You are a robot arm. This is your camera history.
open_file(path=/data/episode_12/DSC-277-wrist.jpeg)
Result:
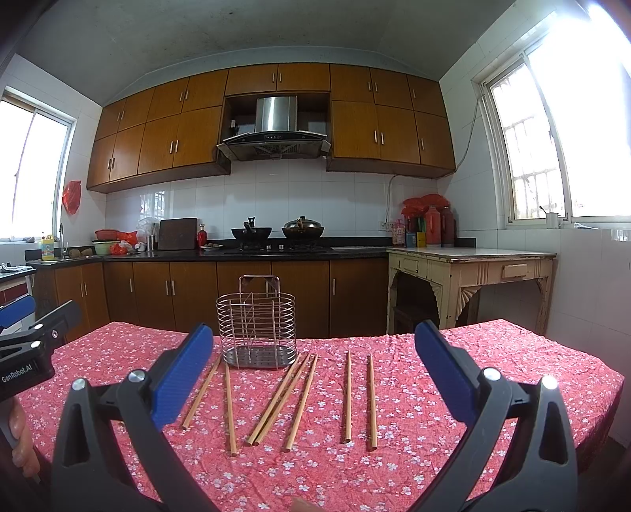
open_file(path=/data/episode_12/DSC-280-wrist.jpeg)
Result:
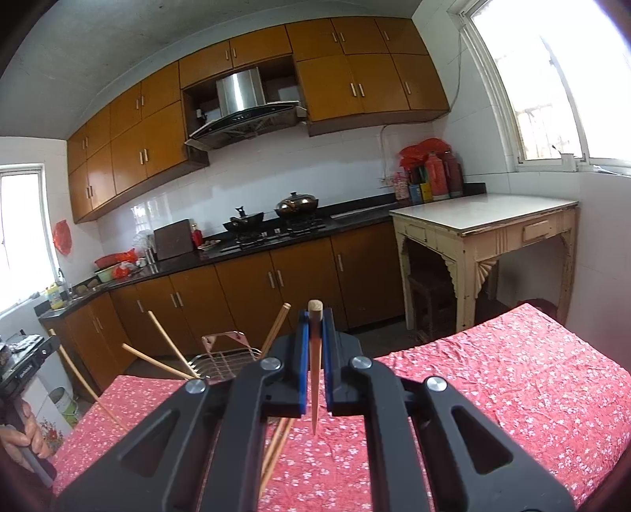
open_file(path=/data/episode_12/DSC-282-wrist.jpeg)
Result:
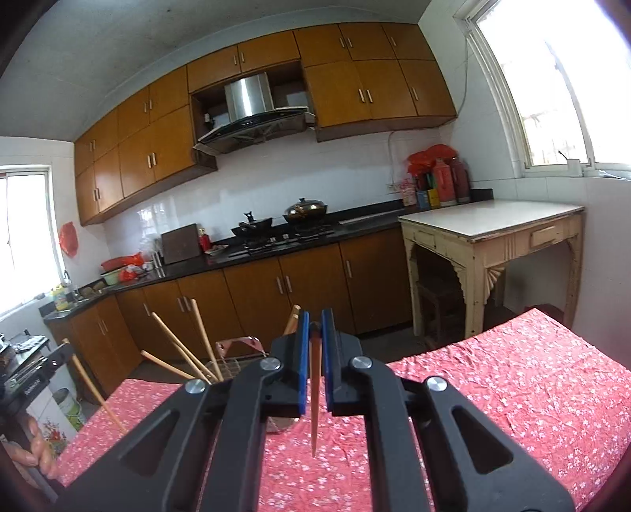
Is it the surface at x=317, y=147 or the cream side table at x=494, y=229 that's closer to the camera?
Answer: Should be the cream side table at x=494, y=229.
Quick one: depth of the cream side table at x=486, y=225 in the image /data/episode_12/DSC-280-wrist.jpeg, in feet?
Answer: Approximately 2.0 ft.
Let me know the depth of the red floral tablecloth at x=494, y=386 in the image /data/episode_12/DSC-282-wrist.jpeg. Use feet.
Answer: Around 1.0 ft.
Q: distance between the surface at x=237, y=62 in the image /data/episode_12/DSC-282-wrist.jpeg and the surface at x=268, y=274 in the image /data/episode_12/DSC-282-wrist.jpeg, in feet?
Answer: I'd say 5.2 ft.
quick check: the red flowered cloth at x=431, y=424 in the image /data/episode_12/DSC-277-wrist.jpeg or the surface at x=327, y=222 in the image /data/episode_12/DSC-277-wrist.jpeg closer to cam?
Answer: The red flowered cloth at x=431, y=424 in the image /data/episode_12/DSC-277-wrist.jpeg sits closer.
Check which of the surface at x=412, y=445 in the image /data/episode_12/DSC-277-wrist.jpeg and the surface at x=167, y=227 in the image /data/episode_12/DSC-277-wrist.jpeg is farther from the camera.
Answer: The surface at x=167, y=227 in the image /data/episode_12/DSC-277-wrist.jpeg is more distant.
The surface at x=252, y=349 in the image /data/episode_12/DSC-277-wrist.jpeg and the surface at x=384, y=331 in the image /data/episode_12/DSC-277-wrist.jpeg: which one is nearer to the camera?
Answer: The surface at x=252, y=349 in the image /data/episode_12/DSC-277-wrist.jpeg is closer to the camera.
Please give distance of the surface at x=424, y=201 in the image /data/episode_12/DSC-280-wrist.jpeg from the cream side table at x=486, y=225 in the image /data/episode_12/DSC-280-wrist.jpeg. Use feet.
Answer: About 3.8 ft.
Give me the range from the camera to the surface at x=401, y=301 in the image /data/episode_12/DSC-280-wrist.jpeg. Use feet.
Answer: That's 5.0 ft.
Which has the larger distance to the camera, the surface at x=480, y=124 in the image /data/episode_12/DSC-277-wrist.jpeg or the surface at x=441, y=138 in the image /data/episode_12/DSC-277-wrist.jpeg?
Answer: The surface at x=441, y=138 in the image /data/episode_12/DSC-277-wrist.jpeg.
